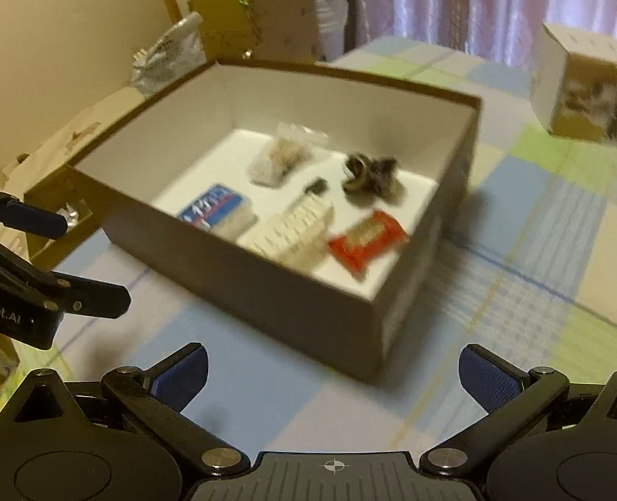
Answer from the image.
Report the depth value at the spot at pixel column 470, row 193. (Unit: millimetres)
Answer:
About 398 mm
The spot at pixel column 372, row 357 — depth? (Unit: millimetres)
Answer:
About 239 mm
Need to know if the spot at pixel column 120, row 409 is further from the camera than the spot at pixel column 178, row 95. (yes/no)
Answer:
No
